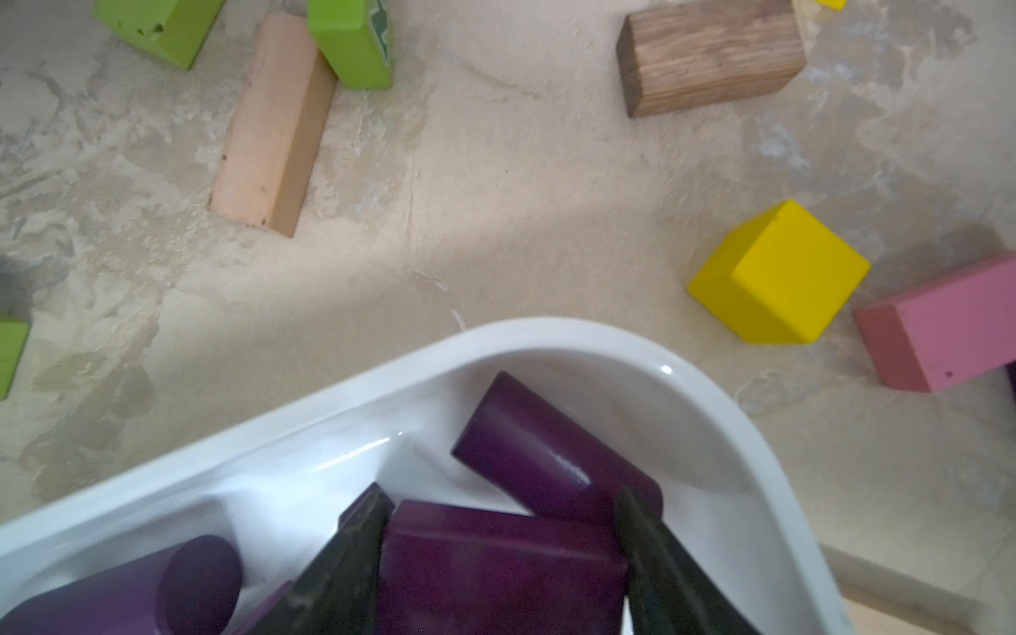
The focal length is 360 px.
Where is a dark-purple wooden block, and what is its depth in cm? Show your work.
Pixel: (478, 572)
Endpoints: (379, 568), (627, 568)
Span in the image = 627 − 379 = 248 px
Physical span ≈ 5.4 cm
Depth = focal length × physical span / span in the image = 360 × 5.4 / 248 = 7.8 cm
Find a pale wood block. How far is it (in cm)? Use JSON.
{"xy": [273, 139], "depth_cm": 13.2}
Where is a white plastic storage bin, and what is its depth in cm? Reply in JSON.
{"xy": [262, 483], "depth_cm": 13.6}
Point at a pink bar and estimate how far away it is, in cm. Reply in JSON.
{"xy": [915, 325], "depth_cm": 12.0}
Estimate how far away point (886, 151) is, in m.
0.140
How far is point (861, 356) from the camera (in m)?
0.134
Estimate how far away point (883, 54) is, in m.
0.143
